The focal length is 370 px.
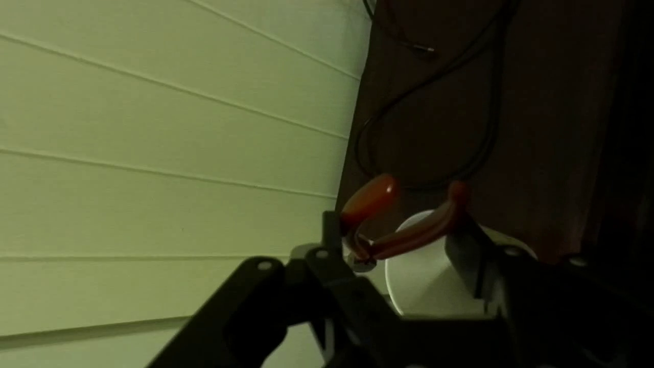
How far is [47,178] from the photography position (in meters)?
0.305

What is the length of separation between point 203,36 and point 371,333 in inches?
14.17

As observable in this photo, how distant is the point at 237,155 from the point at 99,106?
5.34 inches

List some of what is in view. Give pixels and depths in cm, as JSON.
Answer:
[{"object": "panelled wall", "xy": [204, 214], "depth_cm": 39.4}, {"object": "pliers", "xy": [413, 238], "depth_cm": 15.7}]

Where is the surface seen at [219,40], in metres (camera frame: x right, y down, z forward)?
(-0.109, -0.146, 0.376)

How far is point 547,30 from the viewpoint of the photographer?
32.6 centimetres

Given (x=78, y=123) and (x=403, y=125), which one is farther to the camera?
(x=403, y=125)

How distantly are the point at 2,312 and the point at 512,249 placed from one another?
1.235 ft

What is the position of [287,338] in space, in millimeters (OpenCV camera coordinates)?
(-53, 195, 480)

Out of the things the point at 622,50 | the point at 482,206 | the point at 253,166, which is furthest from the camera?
the point at 253,166

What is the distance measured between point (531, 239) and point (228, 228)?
0.979ft

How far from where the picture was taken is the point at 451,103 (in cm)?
38.6

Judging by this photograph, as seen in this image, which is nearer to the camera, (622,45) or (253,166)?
(622,45)

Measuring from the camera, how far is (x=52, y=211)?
31.0 centimetres

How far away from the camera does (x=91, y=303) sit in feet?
1.116

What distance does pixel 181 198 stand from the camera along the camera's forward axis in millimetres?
376

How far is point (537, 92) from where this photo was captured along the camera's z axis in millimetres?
326

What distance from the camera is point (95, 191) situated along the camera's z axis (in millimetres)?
327
